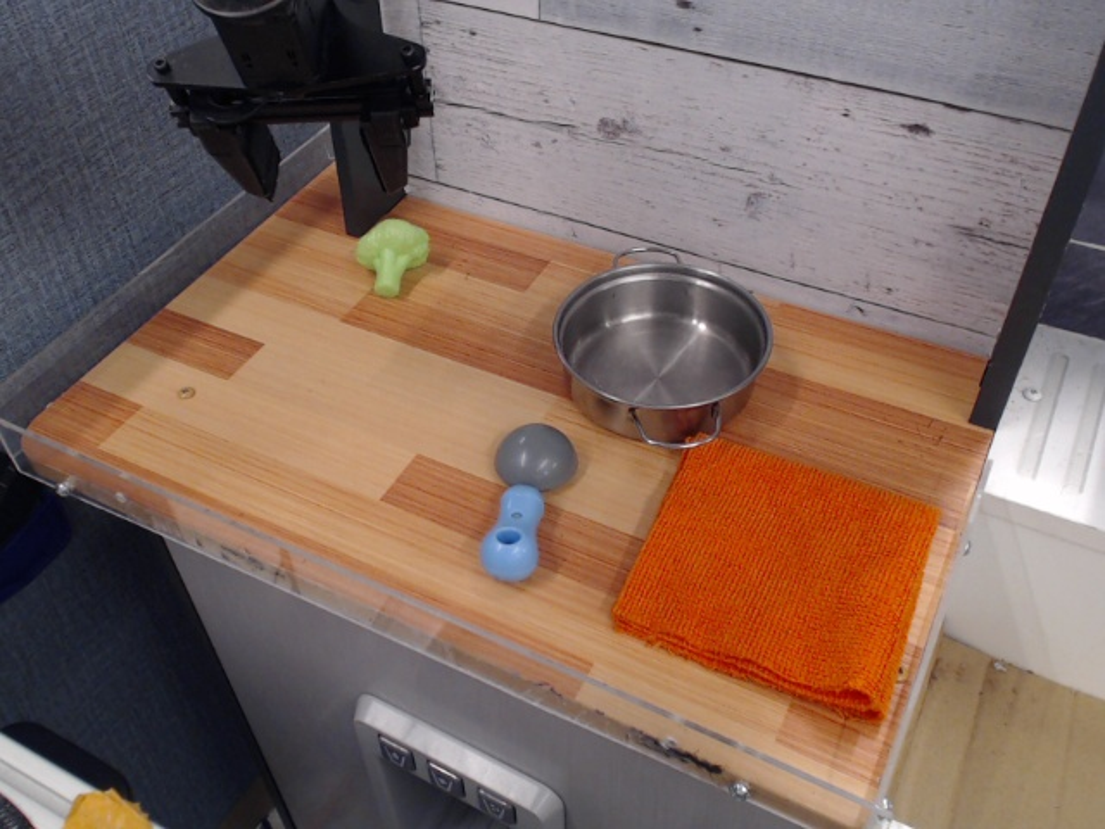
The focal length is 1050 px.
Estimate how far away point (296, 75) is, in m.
0.372
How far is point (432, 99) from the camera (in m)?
0.402
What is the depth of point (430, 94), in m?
0.398
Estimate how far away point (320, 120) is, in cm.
40.5
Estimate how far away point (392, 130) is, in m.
0.396
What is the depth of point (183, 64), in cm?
38.6
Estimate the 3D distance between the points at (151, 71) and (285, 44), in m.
0.063
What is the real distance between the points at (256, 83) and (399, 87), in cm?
5.2
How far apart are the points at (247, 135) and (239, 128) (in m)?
0.014
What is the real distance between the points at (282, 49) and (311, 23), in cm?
1.6
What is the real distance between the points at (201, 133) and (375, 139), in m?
0.066
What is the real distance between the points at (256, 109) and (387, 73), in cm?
5.8
